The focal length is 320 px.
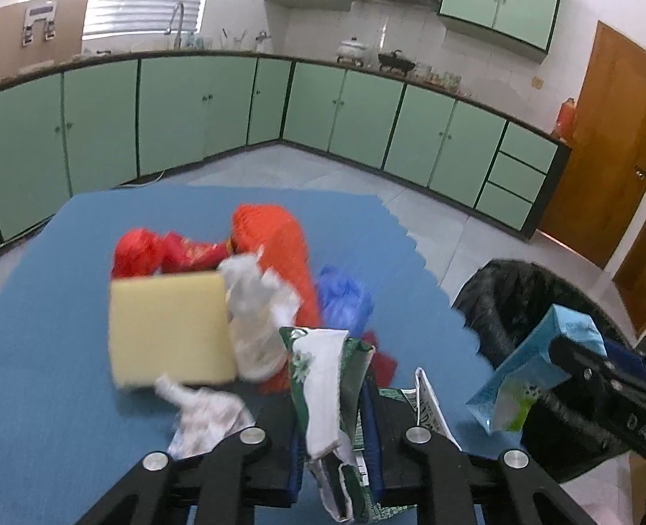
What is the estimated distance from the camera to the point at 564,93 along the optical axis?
169.3cm

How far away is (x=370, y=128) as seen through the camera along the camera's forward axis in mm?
2163

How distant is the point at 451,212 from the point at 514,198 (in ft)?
1.502

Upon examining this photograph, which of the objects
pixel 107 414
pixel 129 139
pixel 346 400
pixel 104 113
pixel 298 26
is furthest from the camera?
pixel 298 26

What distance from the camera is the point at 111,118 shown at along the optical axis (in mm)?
1236

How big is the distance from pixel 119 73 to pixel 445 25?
86.85 inches

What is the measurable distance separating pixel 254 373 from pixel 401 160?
2191 millimetres

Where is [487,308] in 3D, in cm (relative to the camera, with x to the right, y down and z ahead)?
(19.1, 5.0, 33.7)

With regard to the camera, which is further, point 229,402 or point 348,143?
point 348,143

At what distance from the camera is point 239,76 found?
182.6 cm

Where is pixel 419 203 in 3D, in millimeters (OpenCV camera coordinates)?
(629, -392, 2032)

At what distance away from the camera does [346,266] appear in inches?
15.38

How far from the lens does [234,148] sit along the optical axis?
2.145 m

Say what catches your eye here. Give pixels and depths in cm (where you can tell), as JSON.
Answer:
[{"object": "blue table mat", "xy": [45, 406]}, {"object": "yellow sponge", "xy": [171, 328], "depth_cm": 19.9}]

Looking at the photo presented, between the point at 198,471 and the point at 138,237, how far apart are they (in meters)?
0.231

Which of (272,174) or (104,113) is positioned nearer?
(104,113)

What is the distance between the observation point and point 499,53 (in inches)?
71.94

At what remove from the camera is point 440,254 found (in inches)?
60.24
